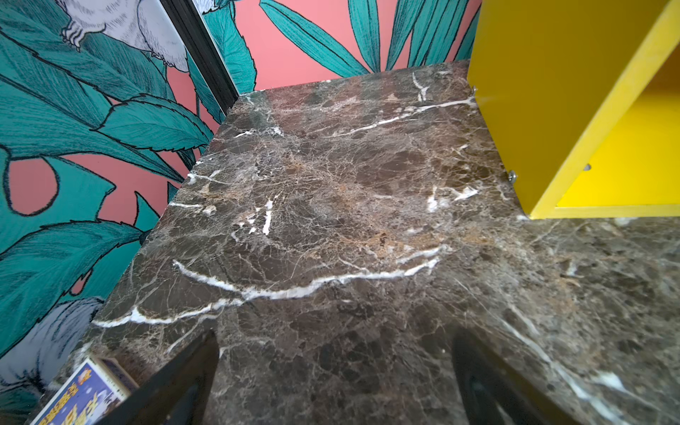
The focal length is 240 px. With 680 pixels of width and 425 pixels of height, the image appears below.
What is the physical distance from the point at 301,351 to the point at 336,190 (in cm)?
13.0

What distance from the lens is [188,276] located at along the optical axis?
20.5 cm

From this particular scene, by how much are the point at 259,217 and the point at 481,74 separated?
0.27 metres

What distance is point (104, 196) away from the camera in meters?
0.26

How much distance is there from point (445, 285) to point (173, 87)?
0.42 metres

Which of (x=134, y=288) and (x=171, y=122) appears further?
(x=171, y=122)

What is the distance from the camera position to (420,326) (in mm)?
147

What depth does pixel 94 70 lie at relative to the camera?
251mm

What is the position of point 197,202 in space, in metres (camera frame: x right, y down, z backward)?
(-0.149, -0.004, -0.261)

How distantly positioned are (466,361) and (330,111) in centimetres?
29.3

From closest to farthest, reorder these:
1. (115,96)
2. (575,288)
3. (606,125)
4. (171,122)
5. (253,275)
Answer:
(606,125) < (575,288) < (253,275) < (115,96) < (171,122)

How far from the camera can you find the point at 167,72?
1.108ft

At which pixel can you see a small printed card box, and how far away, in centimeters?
(80,394), 14.6 centimeters

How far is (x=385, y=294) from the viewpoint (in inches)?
6.39

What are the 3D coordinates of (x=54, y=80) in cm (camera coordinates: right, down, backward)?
(-25.9, -10.9, -22.0)

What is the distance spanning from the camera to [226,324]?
0.565 feet

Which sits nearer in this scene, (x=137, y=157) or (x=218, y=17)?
(x=137, y=157)

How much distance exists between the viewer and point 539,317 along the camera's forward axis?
137 mm
